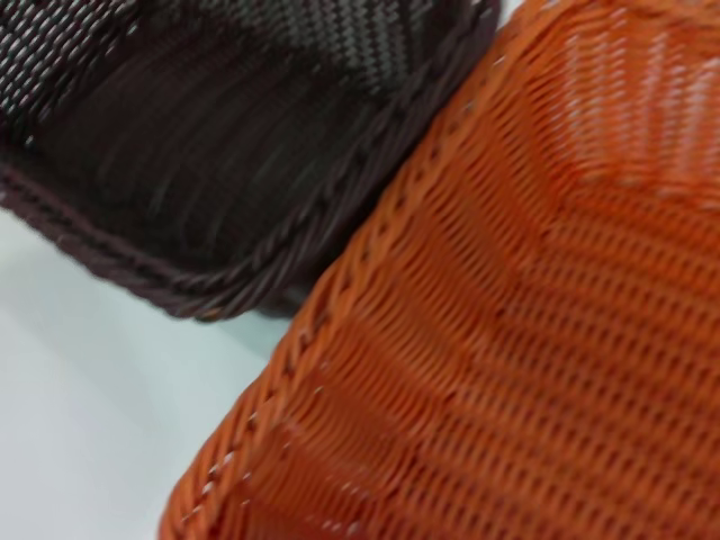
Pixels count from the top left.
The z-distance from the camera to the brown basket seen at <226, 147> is 370 mm.
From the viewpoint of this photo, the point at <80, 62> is 416 mm away.
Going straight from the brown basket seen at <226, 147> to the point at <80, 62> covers 123 mm.
